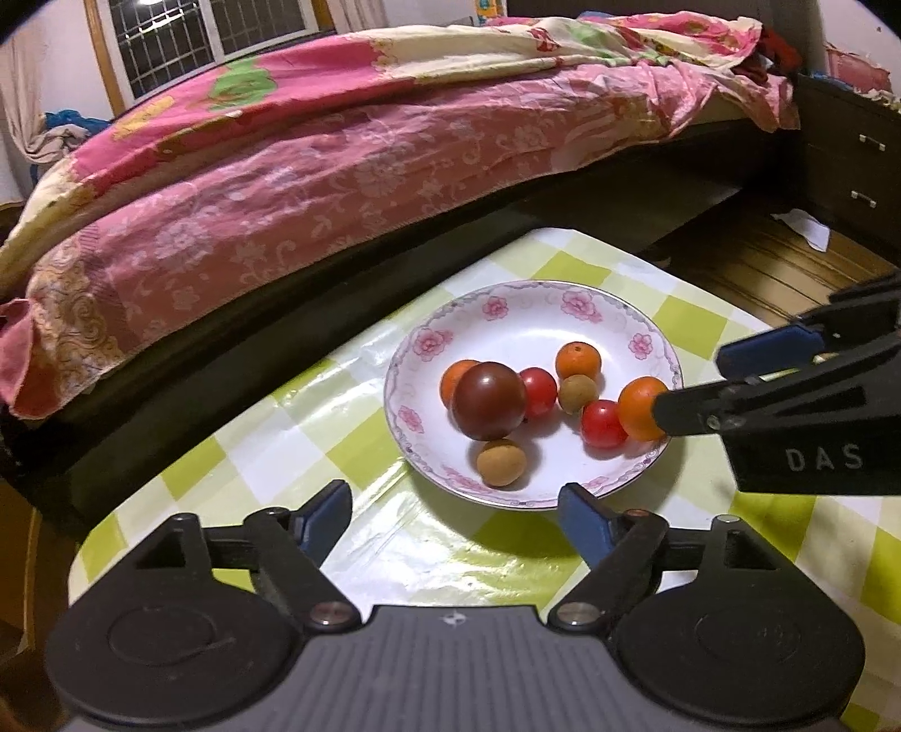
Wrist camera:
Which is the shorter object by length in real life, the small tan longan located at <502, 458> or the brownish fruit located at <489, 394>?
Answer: the small tan longan
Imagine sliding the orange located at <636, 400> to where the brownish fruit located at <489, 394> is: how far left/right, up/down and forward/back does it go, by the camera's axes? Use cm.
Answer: left: 7.2 cm, then up: 0.2 cm, then forward: 2.0 cm
